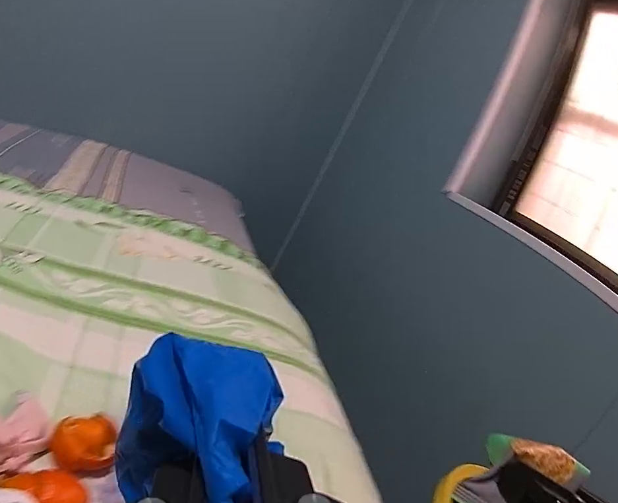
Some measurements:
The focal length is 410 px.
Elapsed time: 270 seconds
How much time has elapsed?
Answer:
270 seconds
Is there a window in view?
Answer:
Yes, there is a window on the right.
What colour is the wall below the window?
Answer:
Dark grey-blue
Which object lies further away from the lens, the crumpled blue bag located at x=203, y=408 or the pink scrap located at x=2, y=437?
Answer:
the pink scrap
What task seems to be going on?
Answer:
The gripper seems to be picking up or moving a crumpled plastic bag by a bed.
